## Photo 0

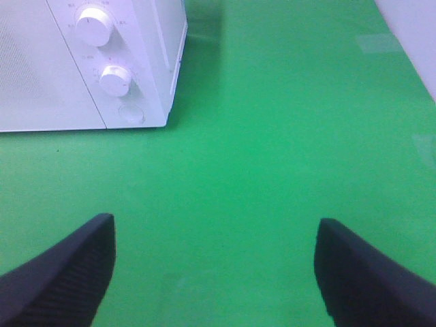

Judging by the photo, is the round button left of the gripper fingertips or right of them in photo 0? left
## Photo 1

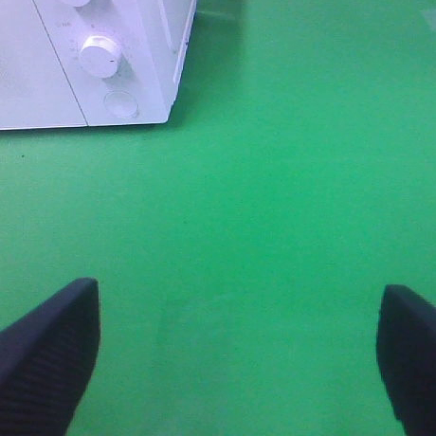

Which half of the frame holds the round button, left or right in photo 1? left
